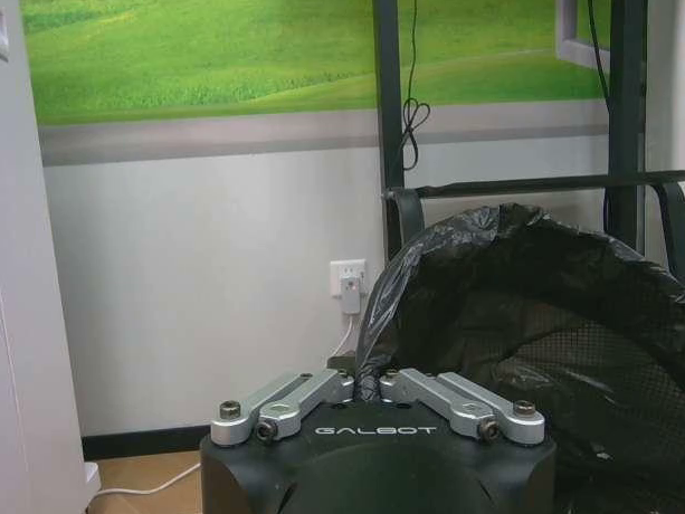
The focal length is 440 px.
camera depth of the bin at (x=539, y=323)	27.7 cm
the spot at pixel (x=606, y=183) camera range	75.8 cm
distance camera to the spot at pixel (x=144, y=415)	102.6 cm
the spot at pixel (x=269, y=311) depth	102.7 cm
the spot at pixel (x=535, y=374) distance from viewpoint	27.3 cm
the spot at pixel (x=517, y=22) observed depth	100.6 cm
